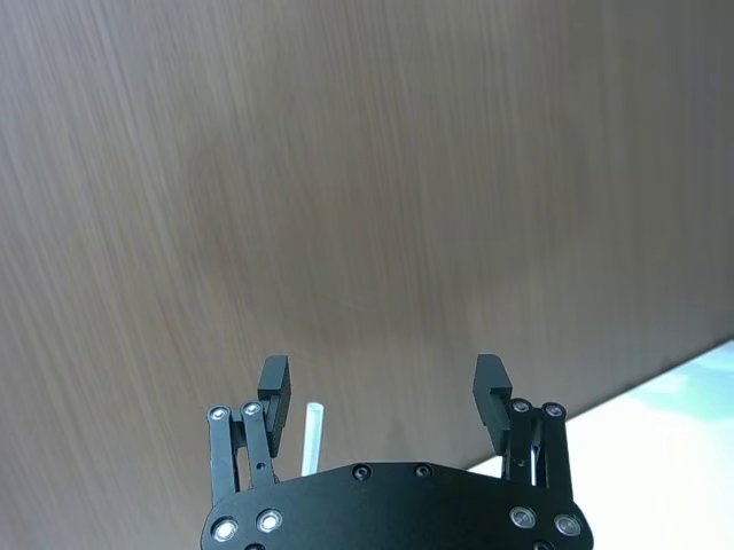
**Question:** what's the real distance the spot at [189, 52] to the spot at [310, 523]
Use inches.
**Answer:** 12.5

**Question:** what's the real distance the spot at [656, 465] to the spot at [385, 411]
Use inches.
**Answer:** 10.4

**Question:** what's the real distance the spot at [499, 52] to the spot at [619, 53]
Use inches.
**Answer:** 5.6

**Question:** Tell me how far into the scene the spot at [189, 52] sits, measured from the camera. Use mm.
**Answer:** 315

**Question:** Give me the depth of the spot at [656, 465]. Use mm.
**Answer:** 425

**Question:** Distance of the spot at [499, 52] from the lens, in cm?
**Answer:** 40.3

